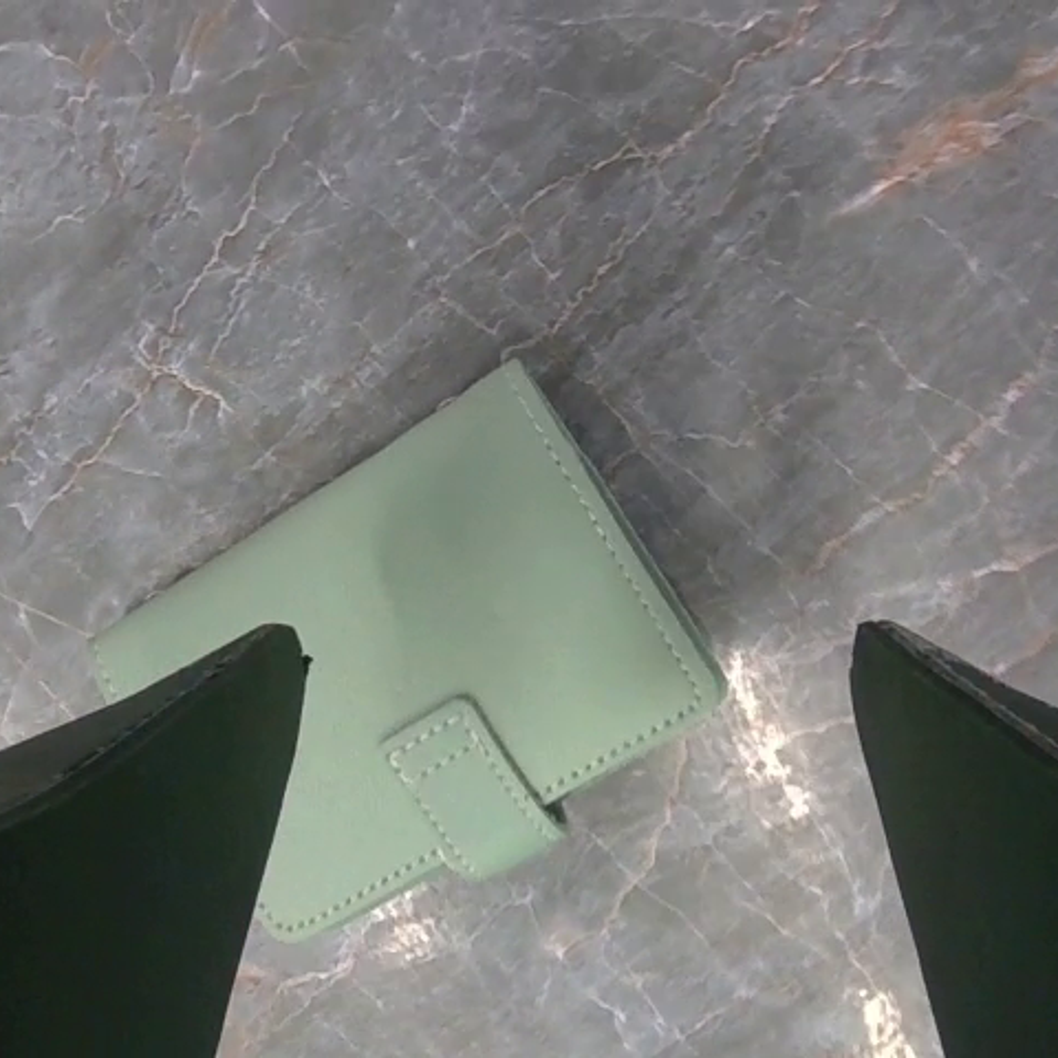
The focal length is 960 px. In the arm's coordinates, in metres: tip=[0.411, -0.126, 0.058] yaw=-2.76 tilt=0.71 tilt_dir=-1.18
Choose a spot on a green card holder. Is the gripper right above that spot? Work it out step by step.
Green card holder: pixel (514, 666)
Where the gripper would land: (578, 596)
Error right in the picture: about -0.013 m
Error up in the picture: about -0.013 m
Picture right, in the arm's axes = (cos(yaw), sin(yaw)) = (cos(-2.76), sin(-2.76)) = (-0.928, -0.372)
Picture up, in the arm's axes = (-sin(yaw), cos(yaw)) = (0.372, -0.928)
Move = error right * picture right + error up * picture up = -0.013 * (-0.928, -0.372) + (-0.013) * (0.372, -0.928) = (0.007, 0.017) m
Target = tip + move = (0.411, -0.126) + (0.007, 0.017) = (0.418, -0.109) m
Distance to move = sqrt(0.007^2 + 0.017^2) = 0.018 m
Lined up (within 0.02 m)? 0.018 < 0.02, so yes
